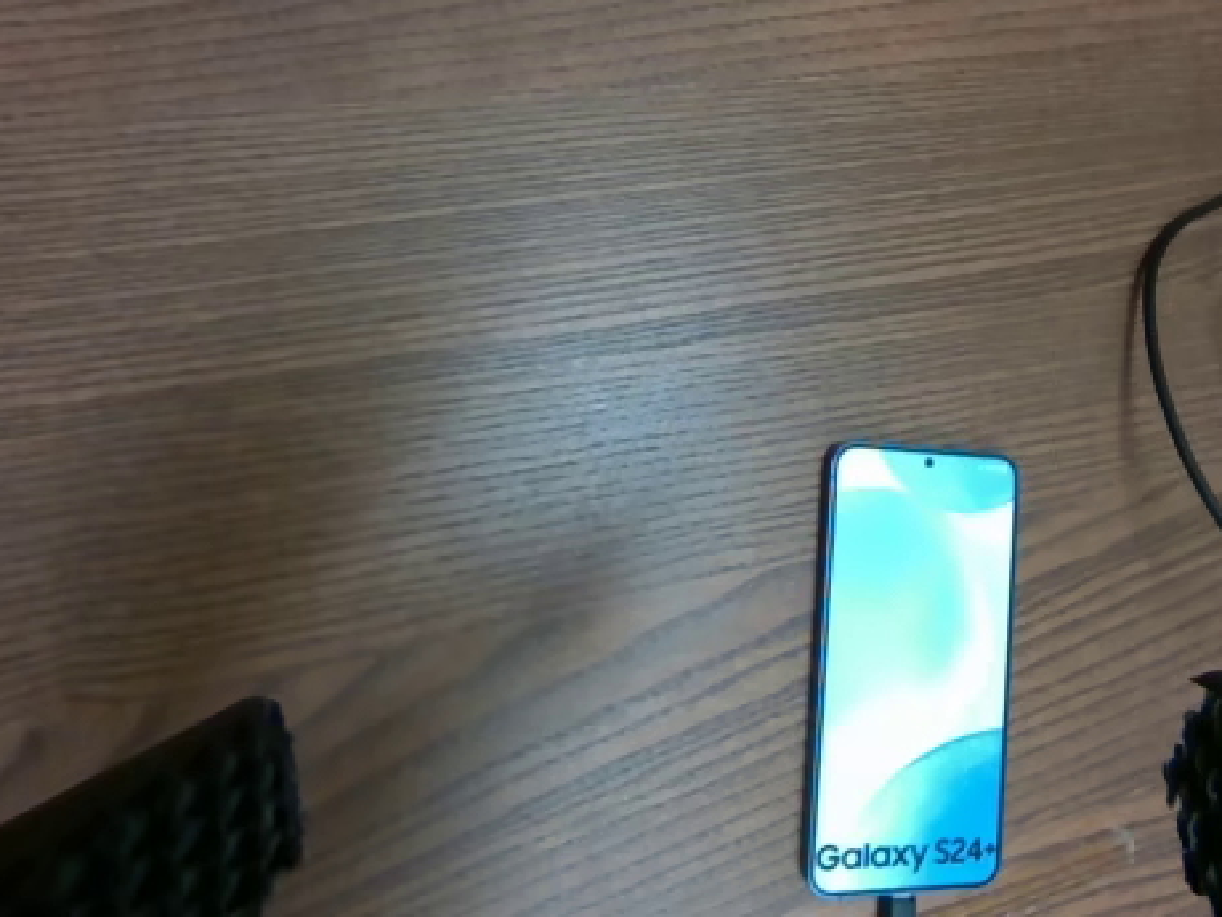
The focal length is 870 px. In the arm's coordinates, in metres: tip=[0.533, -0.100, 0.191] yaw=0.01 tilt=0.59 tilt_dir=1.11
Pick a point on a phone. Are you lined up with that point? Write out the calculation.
Phone: at (917, 532)
Where the gripper would land: (537, 577)
Gap right in the image ≈ 0.132 m
Gap up in the image ≈ 0.015 m
Image right, in the arm's axes = (cos(yaw), sin(yaw)) = (cos(0.01), sin(0.01)) = (1.000, 0.010)
Image up, in the arm's axes = (-sin(yaw), cos(yaw)) = (-0.010, 1.000)
Move = gap right × image right + gap up × image up = 0.132 × (1.000, 0.010) + 0.015 × (-0.010, 1.000) = (0.132, 0.016) m
New position = tip + move = (0.533, -0.100) + (0.132, 0.016) = (0.665, -0.084) m
Length of the move = √(0.132² + 0.016²) = 0.133 m
Lined up (within 0.02 m)? 0.133 ≥ 0.02, so no
